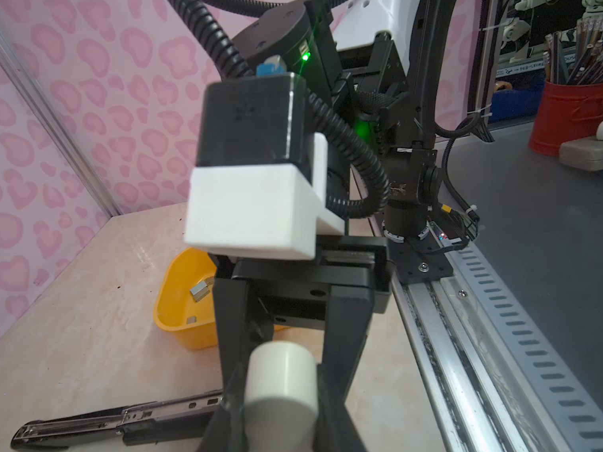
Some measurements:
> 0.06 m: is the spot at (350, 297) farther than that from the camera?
yes
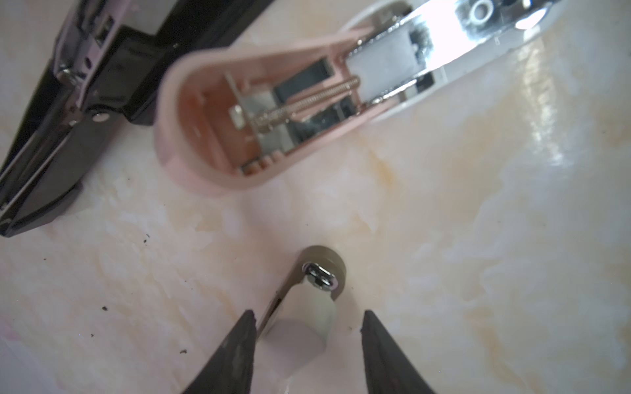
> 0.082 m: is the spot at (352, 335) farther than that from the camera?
yes
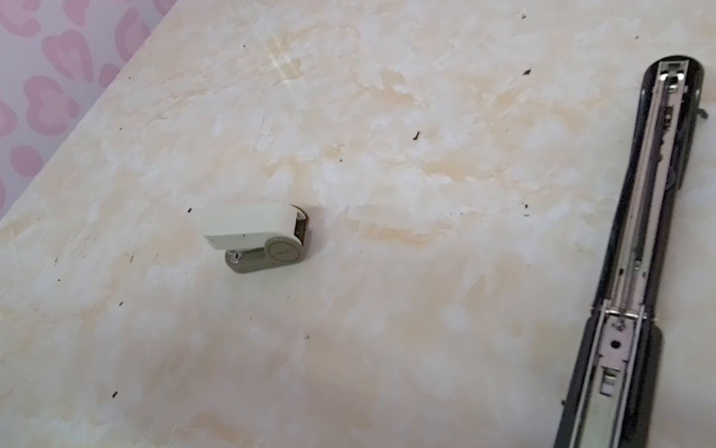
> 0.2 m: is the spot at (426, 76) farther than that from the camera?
yes
